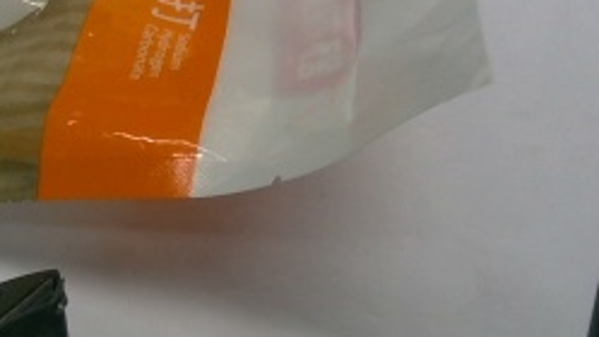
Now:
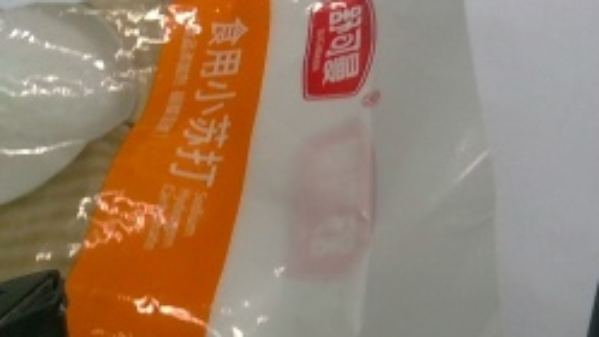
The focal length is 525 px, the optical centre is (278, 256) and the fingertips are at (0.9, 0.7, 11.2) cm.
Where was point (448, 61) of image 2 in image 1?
out of view
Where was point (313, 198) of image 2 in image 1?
[299, 31]
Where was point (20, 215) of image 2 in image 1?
out of view
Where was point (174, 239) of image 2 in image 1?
[160, 71]
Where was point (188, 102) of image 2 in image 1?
out of view
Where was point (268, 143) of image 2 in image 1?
out of view
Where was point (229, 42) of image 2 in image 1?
out of view
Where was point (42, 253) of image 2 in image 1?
[22, 86]
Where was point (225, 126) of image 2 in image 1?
out of view
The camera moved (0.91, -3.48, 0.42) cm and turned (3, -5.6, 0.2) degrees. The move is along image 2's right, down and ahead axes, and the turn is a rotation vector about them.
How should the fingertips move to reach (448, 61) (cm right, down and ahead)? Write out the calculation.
In image 1: out of view, so can't triangulate
Estimated depth ≈ 12.7 cm
Right of the camera = (x - centre x) * depth / focal length = (448 - 278) * 12.7 / 525 = 4.1 cm
Down from the camera = (y - centre y) * depth / focal length = (61 - 256) * 12.7 / 525 = -4.7 cm
From the fingertips = (right, down, depth) - fingertips = (4.1, -4.7, 12.7) - (0.9, 0.7, 11.2) = (3.2, -5.4, 1.5) cm
Between the fingers? no
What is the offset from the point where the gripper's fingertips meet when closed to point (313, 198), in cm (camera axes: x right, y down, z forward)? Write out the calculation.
In image 1: (299, 31)
Lens distortion: small
Without the rotation = (299, 31) rotated by (-3, 5.6, -0.2) degrees = (349, 61)
Parallax in y = 61 - 198 = -137 px
Pixels from centre = 61 - 256 = -195 px
Depth = (focal length * move down - pixels from centre * move ahead) / parallax = (525 * (-3.48) - (-195) * 0.42) / (-137) = (-1827 - (-81.9)) / (-137) = -1745.1 / (-137) = 12.7 cm
Right of the camera = (x - centre x) * depth / focal length = (313 - 278) * 12.7 / 525 = 0.8 cm
Down from the camera = (y - centre y) * depth / focal length = (198 - 256) * 12.7 / 525 = -1.4 cm
From the fingertips = (right, down, depth) - fingertips = (0.8, -1.4, 12.7) - (0.9, 0.7, 11.2) = (-0.1, -2.1, 1.5) cm
Between the fingers? no
